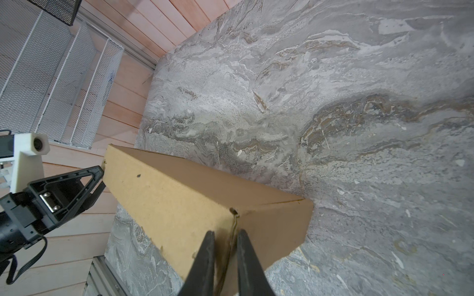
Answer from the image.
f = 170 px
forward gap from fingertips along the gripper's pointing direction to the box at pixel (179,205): 3 cm
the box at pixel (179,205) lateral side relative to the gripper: left
